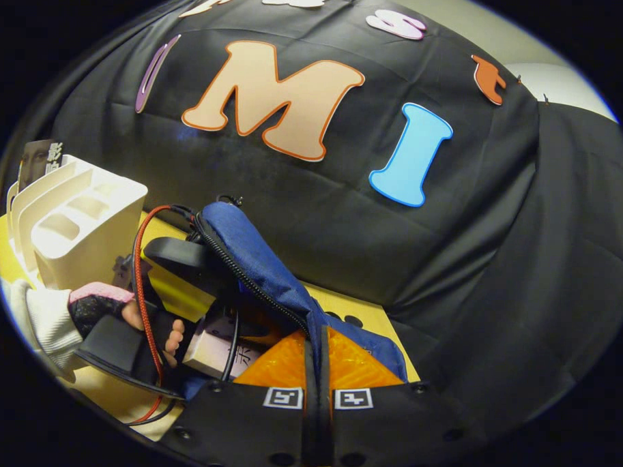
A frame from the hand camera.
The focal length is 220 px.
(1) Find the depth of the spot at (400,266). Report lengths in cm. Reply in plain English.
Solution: Approximately 58.5 centimetres.
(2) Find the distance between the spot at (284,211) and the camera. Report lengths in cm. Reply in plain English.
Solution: 53.3 centimetres.
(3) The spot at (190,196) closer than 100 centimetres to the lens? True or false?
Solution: True
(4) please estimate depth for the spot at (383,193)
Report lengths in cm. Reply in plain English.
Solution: About 51.2 centimetres from the camera.
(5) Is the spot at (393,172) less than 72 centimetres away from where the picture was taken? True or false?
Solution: True
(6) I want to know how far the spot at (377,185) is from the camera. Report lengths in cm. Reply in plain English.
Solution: Close to 50.5 centimetres.
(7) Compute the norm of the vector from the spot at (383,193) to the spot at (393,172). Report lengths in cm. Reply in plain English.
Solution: Looks like 6.4 centimetres.
